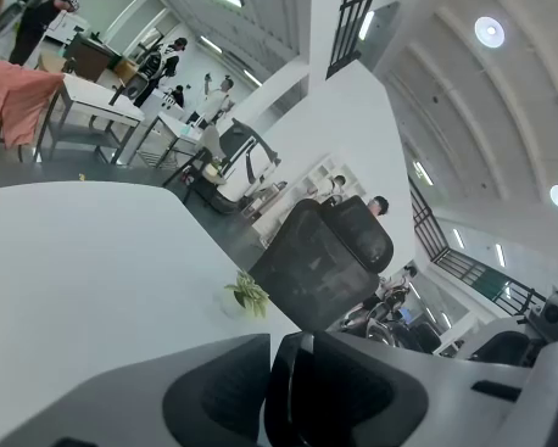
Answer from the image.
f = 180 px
**At what distance from the camera does point (336, 312) appear? I need it in meters. Answer in JSON.**
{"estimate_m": 0.72}

**Measure how far point (451, 171) and point (269, 72) are from each other. I need it in meters. Answer in JSON.**
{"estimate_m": 6.69}

**Camera-to-point (269, 72) range? I need it in meters. Answer in JSON.**
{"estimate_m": 4.09}

**is point (278, 219) nearer to camera compared to point (197, 173)
Answer in JSON.**
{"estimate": false}

**What's the range from the camera to point (451, 171)? I need it in meters. Answer in JSON.**
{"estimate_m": 5.01}

**Tell me which of point (399, 224) and point (223, 217) is more distant from the lens. Answer in JSON.**
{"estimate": "point (399, 224)"}

